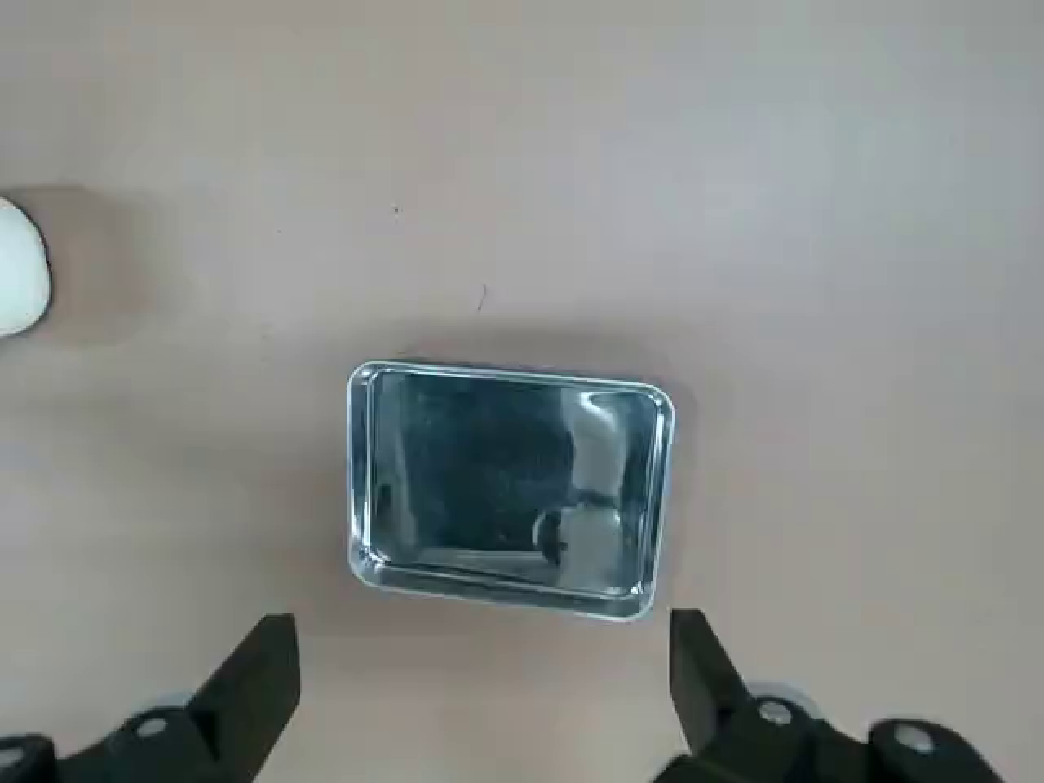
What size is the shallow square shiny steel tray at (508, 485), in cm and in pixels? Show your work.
True size ≈ 27.3 cm
Edge pixels: (349, 473), (665, 505)
Size in the image = √((665 − 349)² + (505 − 473)²) = 318 px
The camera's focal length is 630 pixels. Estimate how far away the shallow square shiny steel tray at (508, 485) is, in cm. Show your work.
Distance = focal length × true size ÷ size in the image = 630 × 27.3 ÷ 318 = 54.1 cm
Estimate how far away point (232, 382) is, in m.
0.557
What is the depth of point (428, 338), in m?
0.522
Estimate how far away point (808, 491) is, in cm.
50.0
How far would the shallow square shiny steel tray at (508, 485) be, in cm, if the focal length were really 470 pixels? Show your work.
Distance = focal length × true size ÷ size in the image = 470 × 27.3 ÷ 318 = 40.3 cm
